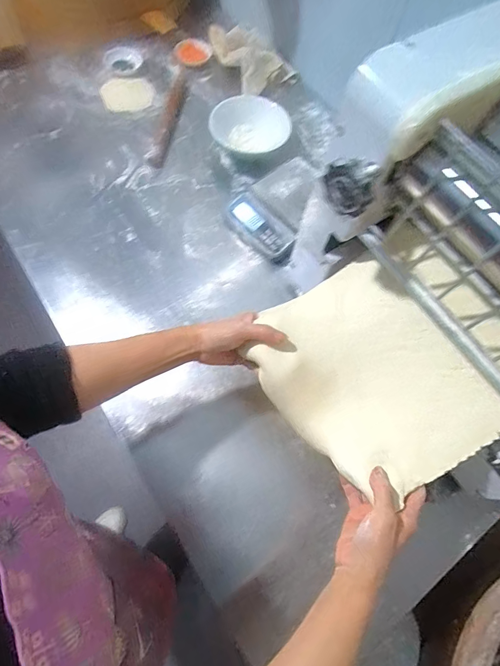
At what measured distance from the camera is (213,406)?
640 mm

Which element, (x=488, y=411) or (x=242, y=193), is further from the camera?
(x=242, y=193)

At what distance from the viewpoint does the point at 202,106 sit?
0.967 meters

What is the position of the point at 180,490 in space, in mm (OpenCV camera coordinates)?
(-109, 247, 584)

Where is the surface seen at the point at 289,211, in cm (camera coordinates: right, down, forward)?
(8.0, -24.8, 75.5)

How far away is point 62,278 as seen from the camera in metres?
0.710

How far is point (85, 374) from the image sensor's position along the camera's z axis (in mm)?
430

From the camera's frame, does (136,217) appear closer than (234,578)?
No

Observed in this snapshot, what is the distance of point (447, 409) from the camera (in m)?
0.479

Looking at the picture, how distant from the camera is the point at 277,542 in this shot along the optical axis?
22.59 inches

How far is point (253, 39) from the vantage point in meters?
1.044

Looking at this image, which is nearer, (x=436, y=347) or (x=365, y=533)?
(x=365, y=533)

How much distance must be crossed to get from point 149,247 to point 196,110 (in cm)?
45.4

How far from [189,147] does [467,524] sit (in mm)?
943

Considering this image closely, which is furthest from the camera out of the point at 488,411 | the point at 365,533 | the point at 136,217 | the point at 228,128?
the point at 228,128

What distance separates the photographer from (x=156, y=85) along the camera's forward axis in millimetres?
1031

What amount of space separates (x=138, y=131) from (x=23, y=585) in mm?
930

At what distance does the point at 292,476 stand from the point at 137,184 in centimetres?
68.5

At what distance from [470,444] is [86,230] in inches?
29.87

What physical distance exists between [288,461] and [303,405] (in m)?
0.143

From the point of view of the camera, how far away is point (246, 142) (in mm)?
875

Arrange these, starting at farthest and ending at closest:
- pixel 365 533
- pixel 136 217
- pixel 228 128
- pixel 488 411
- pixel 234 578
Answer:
pixel 228 128, pixel 136 217, pixel 234 578, pixel 488 411, pixel 365 533

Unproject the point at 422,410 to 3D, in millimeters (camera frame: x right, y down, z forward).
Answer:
(227, 102, 487)
